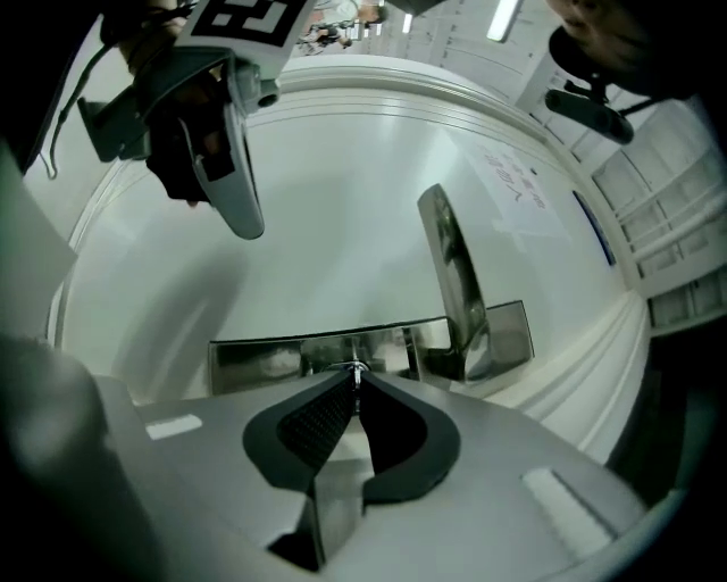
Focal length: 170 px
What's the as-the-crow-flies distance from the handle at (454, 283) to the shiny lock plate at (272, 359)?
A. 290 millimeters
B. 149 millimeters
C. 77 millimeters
B
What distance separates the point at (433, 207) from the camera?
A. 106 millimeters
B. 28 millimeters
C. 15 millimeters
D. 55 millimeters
A
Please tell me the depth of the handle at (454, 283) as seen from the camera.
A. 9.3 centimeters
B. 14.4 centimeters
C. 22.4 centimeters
A
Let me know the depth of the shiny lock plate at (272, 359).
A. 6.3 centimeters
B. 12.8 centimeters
B
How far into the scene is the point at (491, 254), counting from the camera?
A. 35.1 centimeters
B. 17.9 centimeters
B
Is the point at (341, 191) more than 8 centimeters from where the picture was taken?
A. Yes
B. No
A
